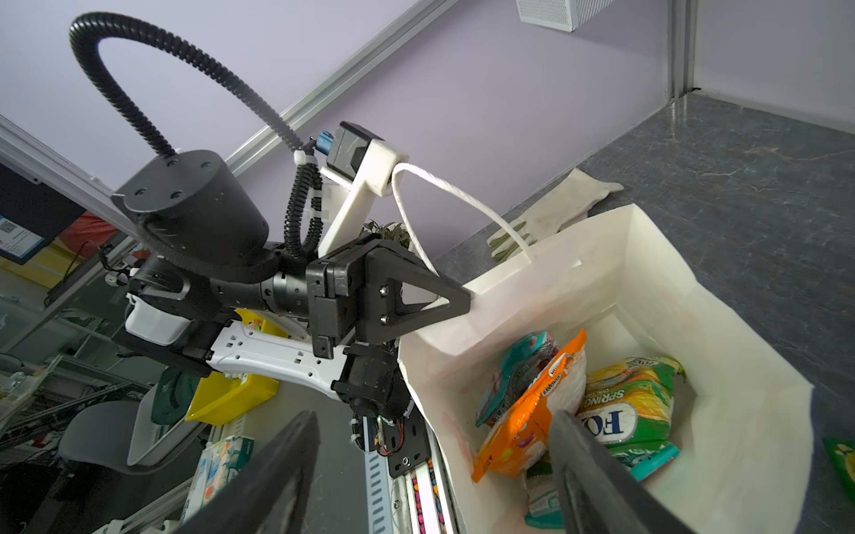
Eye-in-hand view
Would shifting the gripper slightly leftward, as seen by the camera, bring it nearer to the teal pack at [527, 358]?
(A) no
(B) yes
A
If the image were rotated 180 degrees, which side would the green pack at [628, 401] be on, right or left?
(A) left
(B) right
A
